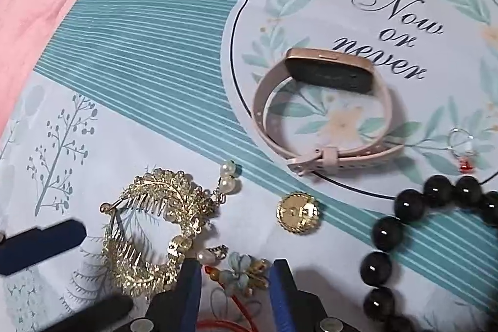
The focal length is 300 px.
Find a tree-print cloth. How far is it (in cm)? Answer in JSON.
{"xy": [170, 21], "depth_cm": 19.5}
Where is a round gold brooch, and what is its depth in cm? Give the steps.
Pixel: (297, 212)
Endpoints: (276, 213), (322, 213)
Apparent size = 322 - 276 = 46 px
Actual size ~ 2.1 cm
Depth = focal length * actual size / apparent size = 300 * 2.1 / 46 = 13.7 cm
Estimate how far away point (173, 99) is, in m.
0.178
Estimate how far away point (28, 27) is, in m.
0.568
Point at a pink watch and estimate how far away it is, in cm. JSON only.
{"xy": [323, 109], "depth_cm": 14.3}
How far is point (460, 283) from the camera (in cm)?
10.5
